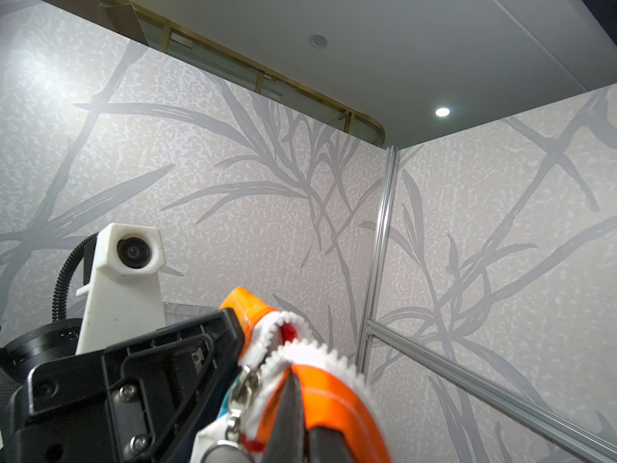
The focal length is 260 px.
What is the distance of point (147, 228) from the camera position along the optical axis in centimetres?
17.3

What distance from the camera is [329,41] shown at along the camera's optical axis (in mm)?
1946

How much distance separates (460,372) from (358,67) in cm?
220.5

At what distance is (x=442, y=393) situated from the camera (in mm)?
630

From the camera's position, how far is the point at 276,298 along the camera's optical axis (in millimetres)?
733

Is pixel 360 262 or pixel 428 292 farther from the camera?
pixel 360 262

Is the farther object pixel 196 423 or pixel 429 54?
pixel 429 54

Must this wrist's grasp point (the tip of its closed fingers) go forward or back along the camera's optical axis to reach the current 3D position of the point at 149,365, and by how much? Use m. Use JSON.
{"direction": "forward", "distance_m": 0.033}

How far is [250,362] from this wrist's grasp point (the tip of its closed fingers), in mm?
21

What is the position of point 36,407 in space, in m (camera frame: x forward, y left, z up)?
(0.103, 0.111, -0.067)

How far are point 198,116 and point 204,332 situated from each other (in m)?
0.632

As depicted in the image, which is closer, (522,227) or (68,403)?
(68,403)

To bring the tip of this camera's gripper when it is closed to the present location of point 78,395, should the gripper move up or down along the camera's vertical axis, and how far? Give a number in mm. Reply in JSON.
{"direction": "down", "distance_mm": 17}

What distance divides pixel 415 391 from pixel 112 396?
756 millimetres

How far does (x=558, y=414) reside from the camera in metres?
0.458

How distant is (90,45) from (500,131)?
0.899 m

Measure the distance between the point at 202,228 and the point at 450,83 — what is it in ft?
7.747

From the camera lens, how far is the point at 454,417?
1.969 ft

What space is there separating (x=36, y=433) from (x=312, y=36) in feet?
7.555

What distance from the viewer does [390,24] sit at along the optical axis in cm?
172.7

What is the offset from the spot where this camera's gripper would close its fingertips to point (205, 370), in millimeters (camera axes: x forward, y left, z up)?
(12, 39, -2)

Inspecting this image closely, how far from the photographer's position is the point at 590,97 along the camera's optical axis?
1.588ft

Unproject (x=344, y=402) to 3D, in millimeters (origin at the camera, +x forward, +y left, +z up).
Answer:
(77, -11, -48)

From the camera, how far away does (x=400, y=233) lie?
82.5cm

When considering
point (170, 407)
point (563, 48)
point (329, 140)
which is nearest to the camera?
point (170, 407)

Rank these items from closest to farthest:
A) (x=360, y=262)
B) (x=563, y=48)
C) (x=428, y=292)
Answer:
(x=428, y=292), (x=360, y=262), (x=563, y=48)

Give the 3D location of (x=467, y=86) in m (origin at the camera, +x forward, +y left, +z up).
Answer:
(2.155, -1.283, 1.100)
